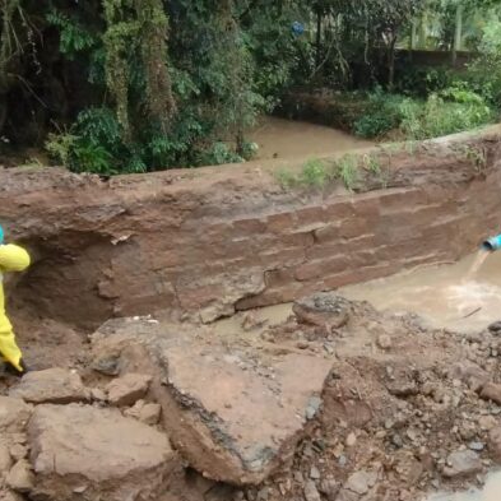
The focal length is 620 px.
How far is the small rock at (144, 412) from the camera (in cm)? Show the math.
Edges: (123, 410), (159, 421)
Actual span ~ 20.0 cm
Apparent span = sqrt((159 - 123)**2 + (421 - 410)**2) = 38 px
Depth = focal length * actual span / apparent span = 620 * 20.0 / 38 = 326.3 cm
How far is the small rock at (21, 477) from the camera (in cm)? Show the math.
Edges: (21, 458), (21, 492)
Actual span ~ 15.3 cm
Apparent span = 492 - 458 = 34 px
Depth = focal length * actual span / apparent span = 620 * 15.3 / 34 = 279.0 cm
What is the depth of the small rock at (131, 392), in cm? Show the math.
Edges: (104, 390), (148, 390)
Actual span ~ 24.4 cm
Apparent span = 148 - 104 = 44 px
Depth = focal length * actual span / apparent span = 620 * 24.4 / 44 = 343.8 cm
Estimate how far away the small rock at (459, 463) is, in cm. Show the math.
Edges: (441, 468), (481, 460)
Actual span ~ 25.9 cm
Apparent span = sqrt((481 - 441)**2 + (468 - 460)**2) = 41 px
Depth = focal length * actual span / apparent span = 620 * 25.9 / 41 = 391.7 cm
